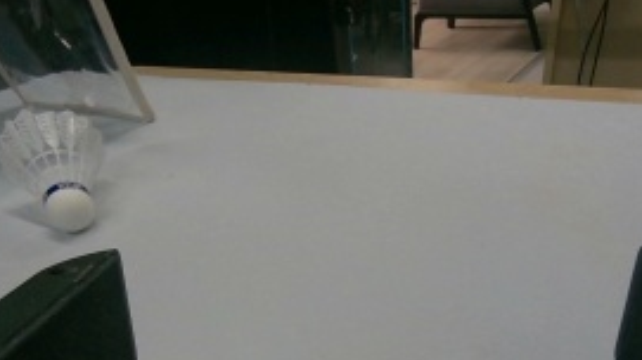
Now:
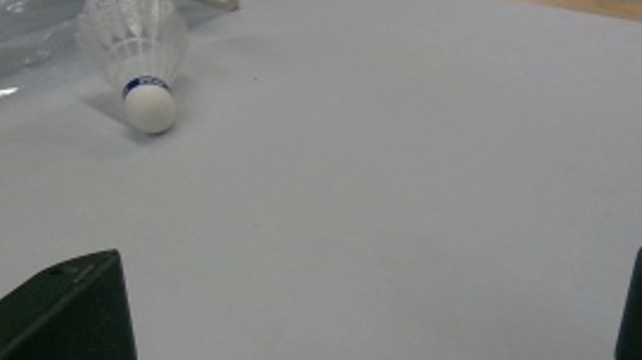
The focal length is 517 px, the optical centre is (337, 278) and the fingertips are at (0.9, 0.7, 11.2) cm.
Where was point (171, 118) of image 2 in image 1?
[91, 216]
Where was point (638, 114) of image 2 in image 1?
[502, 166]
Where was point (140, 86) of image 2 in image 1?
[60, 190]
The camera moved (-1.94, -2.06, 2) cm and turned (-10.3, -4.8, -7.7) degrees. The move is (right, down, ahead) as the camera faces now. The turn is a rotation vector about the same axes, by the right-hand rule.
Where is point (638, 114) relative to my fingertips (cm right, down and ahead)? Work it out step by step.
Match in image 1: (502, 166)
Lens distortion: small
With the camera's turn undone = (502, 166) rotated by (10.3, 4.8, 7.7) degrees = (583, 87)
Shift in x = 583 - 638 = -55 px
Pixels from centre = 583 - 337 = 246 px
Depth = (focal length · move right - pixels from centre · move ahead) / shift = (517 · (-1.94) - 246 · 2) / (-55) = (-1002.98 - 492) / (-55) = -1494.98 / (-55) = 27.2 cm
Right of the camera ≈ 16.0 cm
Down from the camera ≈ -8.7 cm
Offset = (right, down, depth) - fingertips = (16.0, -8.7, 27.2) - (0.9, 0.7, 11.2) = (15.1, -9.4, 16.0) cm
Would closing now pinch that exact spot? no
